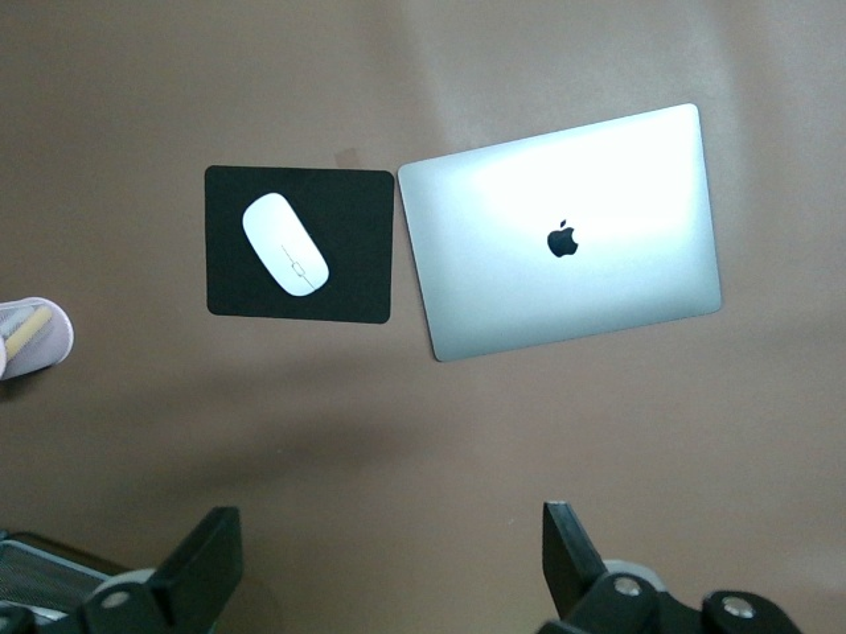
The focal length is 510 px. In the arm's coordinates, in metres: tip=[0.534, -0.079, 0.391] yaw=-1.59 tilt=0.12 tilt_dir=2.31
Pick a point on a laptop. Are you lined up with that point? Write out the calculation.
Laptop: at (569, 234)
Where the gripper would land: (448, 318)
Gap right in the picture ~ 0.125 m
Gap up in the picture ~ 0.087 m
Picture right, in the arm's axes = (cos(yaw), sin(yaw)) = (cos(-1.59), sin(-1.59)) = (-0.019, -1.000)
Picture up, in the arm's axes = (-sin(yaw), cos(yaw)) = (1.000, -0.019)
Move = gap right * picture right + gap up * picture up = 0.125 * (-0.019, -1.000) + 0.087 * (1.000, -0.019) = (0.085, -0.127) m
New position = tip + move = (0.534, -0.079) + (0.085, -0.127) = (0.619, -0.206) m
Length of the move = sqrt(0.085**2 + (-0.127)**2) = 0.153 m
Lined up (within 0.02 m)? 0.153 >= 0.02, so no
